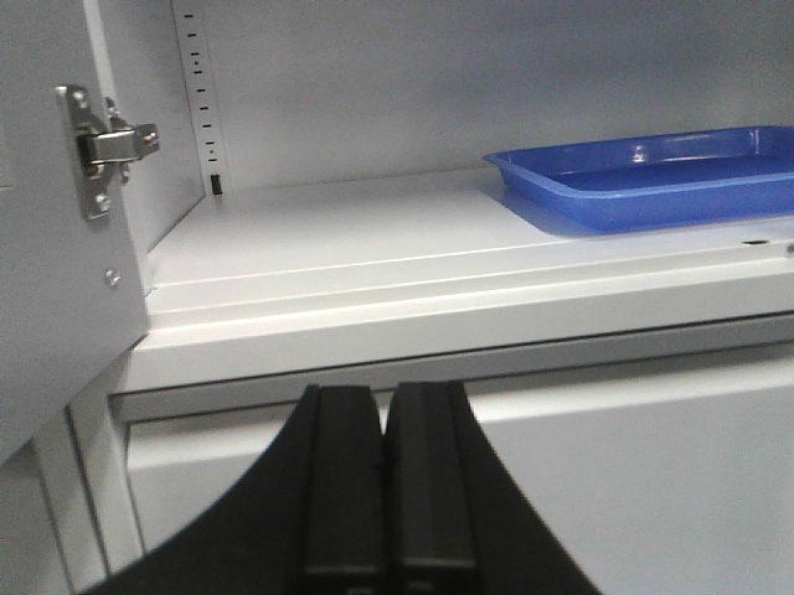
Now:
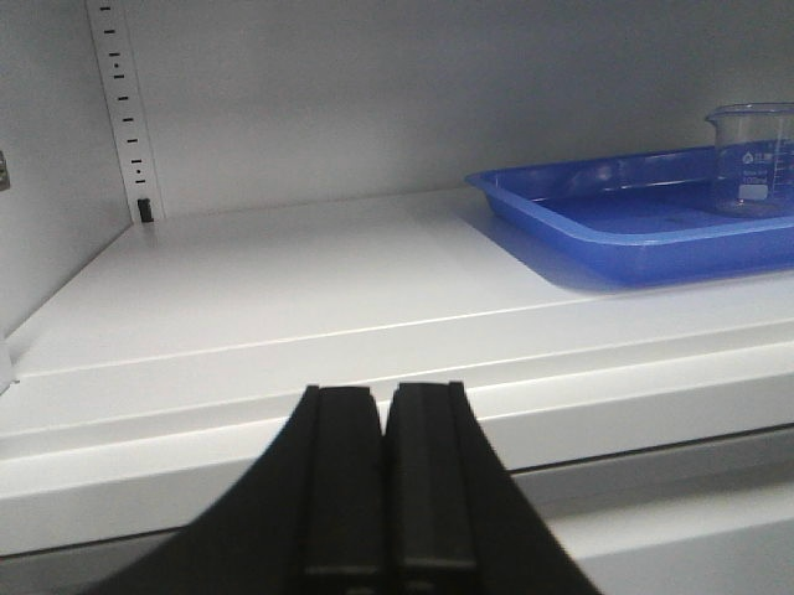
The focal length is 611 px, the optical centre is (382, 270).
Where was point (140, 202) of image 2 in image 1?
[213, 177]
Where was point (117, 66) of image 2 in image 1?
[196, 63]
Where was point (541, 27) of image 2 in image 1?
[555, 28]
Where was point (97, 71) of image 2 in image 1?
[181, 68]
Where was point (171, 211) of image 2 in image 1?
[237, 185]
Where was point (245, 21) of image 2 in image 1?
[301, 25]
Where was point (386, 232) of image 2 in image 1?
[416, 200]
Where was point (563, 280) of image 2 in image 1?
[553, 229]
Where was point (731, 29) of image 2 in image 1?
[726, 28]
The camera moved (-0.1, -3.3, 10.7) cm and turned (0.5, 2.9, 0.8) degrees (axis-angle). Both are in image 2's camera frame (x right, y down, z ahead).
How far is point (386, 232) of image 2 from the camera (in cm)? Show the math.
In image 1: (416, 200)
Lens distortion: small
With the camera's turn undone = (416, 200) rotated by (-0.5, -2.9, -0.8) degrees = (384, 205)
Disparity in y = 205 − 232 = -27 px
Pixels from centre = 205 − 270 = -65 px
Depth = (focal length × move down − pixels from centre × move ahead) / disparity = (611 × (-3.3) − (-65) × 10.7) / (-27) = (-2016.3 − (-695.5)) / (-27) = -1320.8 / (-27) = 48.9 cm
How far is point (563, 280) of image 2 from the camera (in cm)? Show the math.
In image 1: (553, 229)
Lens distortion: small
With the camera's turn undone = (553, 229) rotated by (-0.5, -2.9, -0.8) degrees = (519, 233)
Disparity in y = 233 − 280 = -47 px
Pixels from centre = 233 − 270 = -37 px
Depth = (focal length × move down − pixels from centre × move ahead) / disparity = (611 × (-3.3) − (-37) × 10.7) / (-47) = (-2016.3 − (-395.9)) / (-47) = -1620.4 / (-47) = 34.5 cm
